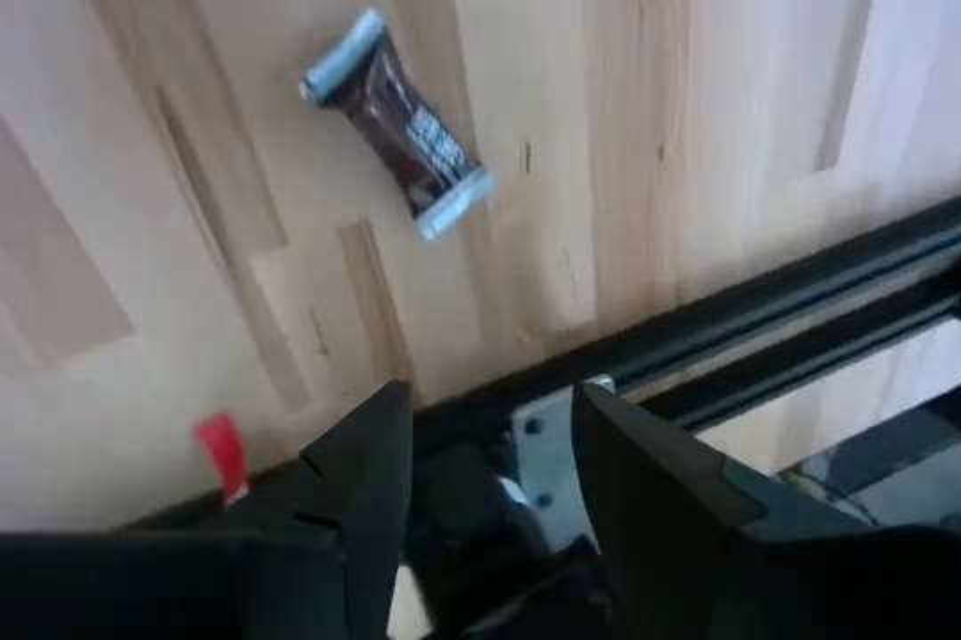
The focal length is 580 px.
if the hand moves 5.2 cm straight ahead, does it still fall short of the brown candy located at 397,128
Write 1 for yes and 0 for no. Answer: 1
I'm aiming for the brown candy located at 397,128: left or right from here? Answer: Left
